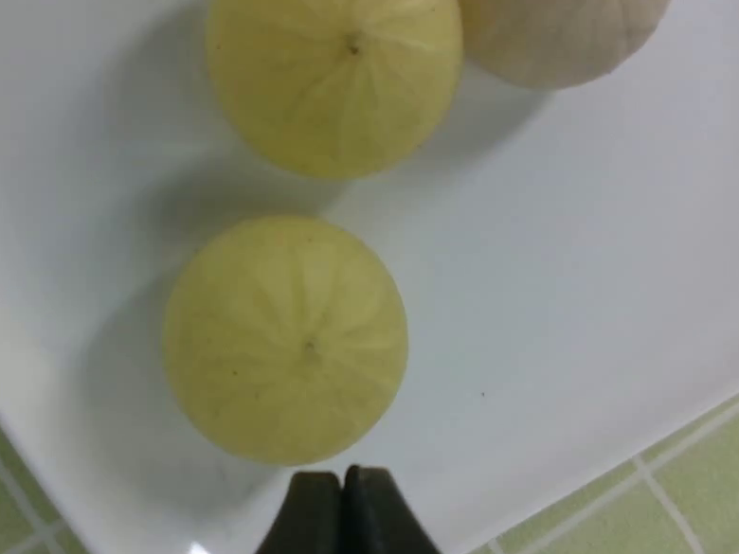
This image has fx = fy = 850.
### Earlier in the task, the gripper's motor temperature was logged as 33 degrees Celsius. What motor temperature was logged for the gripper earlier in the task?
33 degrees Celsius

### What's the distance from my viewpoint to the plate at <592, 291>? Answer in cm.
About 23.1 cm.

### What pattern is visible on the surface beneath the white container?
Pale lines forming a grid

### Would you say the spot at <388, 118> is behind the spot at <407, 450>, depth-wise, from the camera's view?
No.

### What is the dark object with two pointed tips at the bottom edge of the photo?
It appears to be the tip of the gripper.

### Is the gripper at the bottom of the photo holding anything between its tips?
No, the gripper's tips appear close together with nothing visible held between them.

